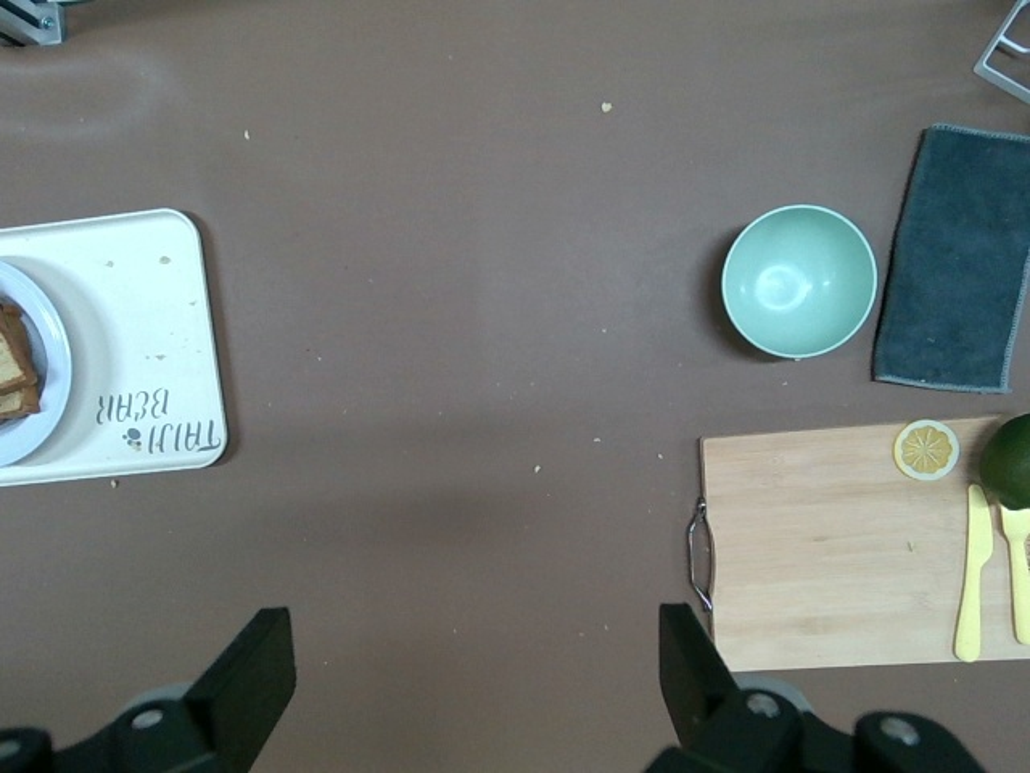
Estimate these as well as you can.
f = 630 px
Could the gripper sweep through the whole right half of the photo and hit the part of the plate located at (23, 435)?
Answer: no
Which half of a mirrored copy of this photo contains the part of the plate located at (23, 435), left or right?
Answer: right
